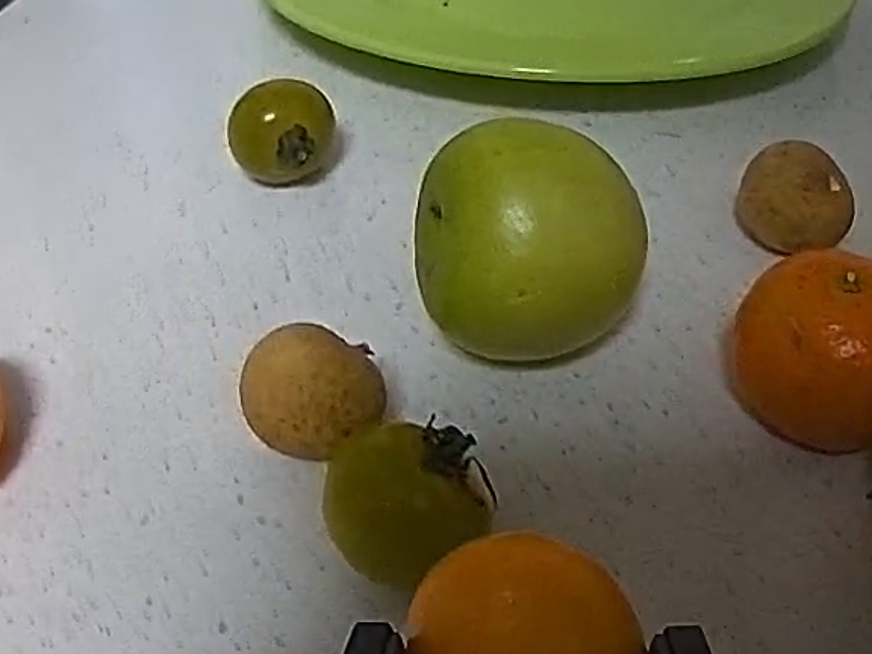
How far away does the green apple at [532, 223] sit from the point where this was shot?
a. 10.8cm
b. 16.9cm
b. 16.9cm
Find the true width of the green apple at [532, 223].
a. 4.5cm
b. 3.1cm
a. 4.5cm
